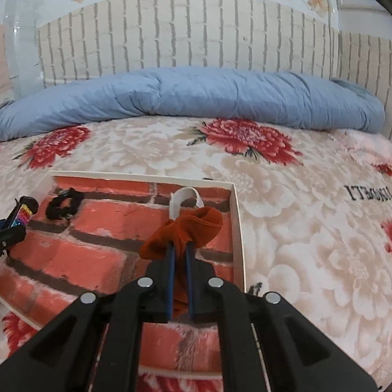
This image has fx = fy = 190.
(1) Which object has the greater depth, the cream bedspread seen at x=299, y=241 or the rust-orange scrunchie seen at x=183, y=231?
Solution: The cream bedspread
(2) Which sits closer to the camera, the spot at x=182, y=256 or the spot at x=133, y=64, in this frame?
Solution: The spot at x=182, y=256
(3) Is the spot at x=70, y=211 nearer to the camera than the spot at x=277, y=171, or the other way round?
Solution: The spot at x=70, y=211
(4) What distance separates the spot at x=316, y=236 from the camera?
Solution: ~8.8 inches
(5) Distance of the spot at x=263, y=167 from the lens?
Solution: ~13.3 inches
